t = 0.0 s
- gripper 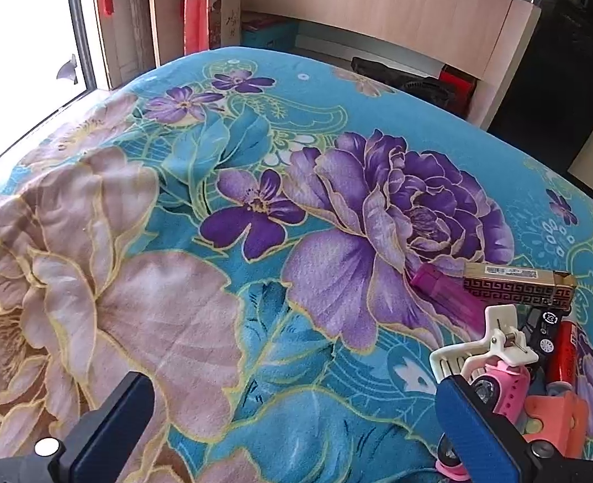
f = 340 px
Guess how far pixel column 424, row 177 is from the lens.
approx. 271 mm

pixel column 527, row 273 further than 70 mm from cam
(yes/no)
yes

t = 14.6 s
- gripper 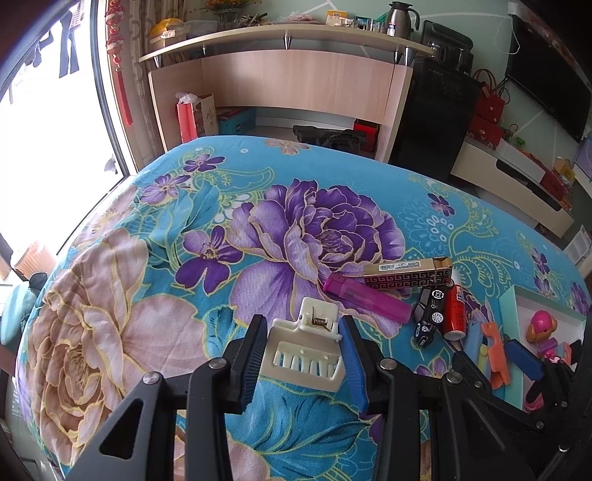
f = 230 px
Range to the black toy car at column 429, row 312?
approx. 157 mm

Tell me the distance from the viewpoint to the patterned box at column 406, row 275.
approx. 177 mm

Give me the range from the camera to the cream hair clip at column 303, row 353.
approx. 118 mm

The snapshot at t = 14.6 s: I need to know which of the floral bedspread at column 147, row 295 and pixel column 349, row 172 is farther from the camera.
pixel column 349, row 172

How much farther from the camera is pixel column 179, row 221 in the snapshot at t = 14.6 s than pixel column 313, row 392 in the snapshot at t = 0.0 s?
73 mm

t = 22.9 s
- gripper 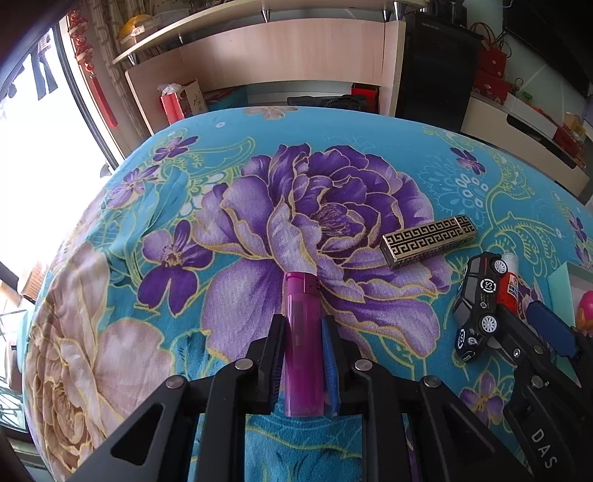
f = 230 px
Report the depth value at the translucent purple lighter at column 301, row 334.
approx. 108 mm

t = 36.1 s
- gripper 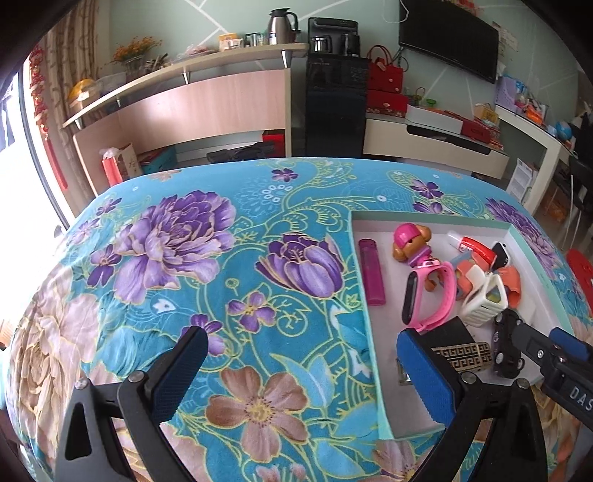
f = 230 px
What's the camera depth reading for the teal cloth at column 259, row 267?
approx. 233 mm

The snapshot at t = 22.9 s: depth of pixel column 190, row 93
approx. 831 mm

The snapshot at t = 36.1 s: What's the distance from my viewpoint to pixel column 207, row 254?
approx. 246 mm

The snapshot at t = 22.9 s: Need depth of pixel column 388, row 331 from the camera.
approx. 119 mm

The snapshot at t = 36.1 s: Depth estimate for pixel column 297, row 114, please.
approx. 1262 mm

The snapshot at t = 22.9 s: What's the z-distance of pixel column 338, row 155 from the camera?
approx. 201 mm

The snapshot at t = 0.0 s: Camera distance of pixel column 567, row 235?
approx. 254 mm

